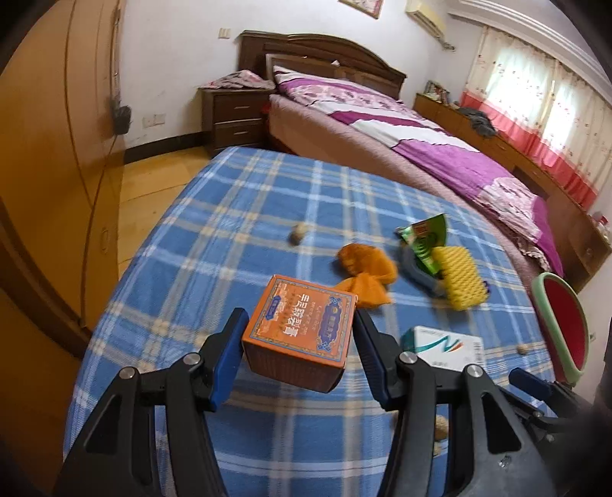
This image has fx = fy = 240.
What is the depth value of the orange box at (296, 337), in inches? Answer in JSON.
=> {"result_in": 3.9}
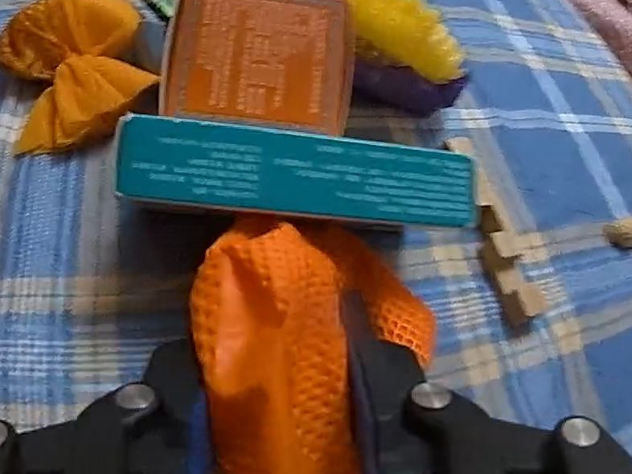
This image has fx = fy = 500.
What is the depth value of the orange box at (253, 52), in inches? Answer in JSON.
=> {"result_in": 5.1}
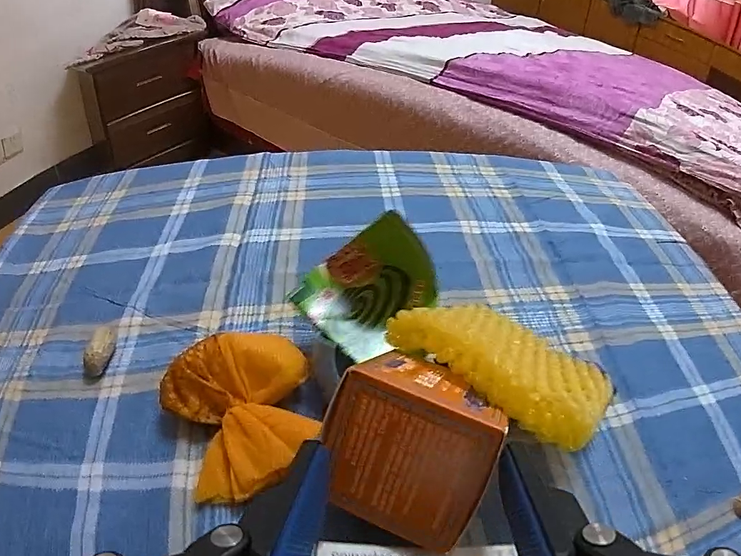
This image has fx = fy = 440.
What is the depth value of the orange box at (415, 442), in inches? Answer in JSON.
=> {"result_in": 4.8}
